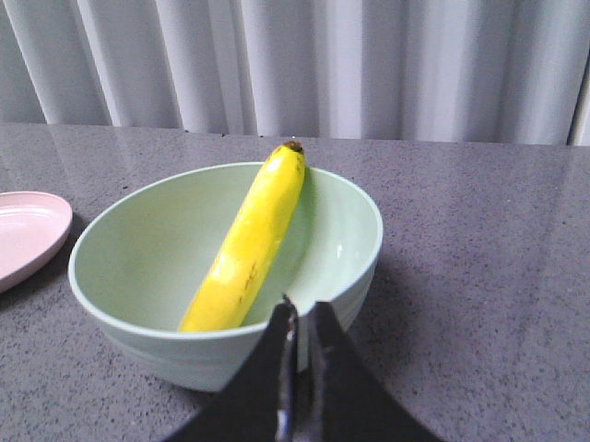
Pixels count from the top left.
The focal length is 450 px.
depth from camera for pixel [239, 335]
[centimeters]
21.7 centimeters
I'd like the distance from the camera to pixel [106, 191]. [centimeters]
56.5 centimeters
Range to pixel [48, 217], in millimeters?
498 millimeters
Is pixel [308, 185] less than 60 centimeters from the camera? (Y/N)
Y
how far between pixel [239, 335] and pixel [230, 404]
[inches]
5.9 inches
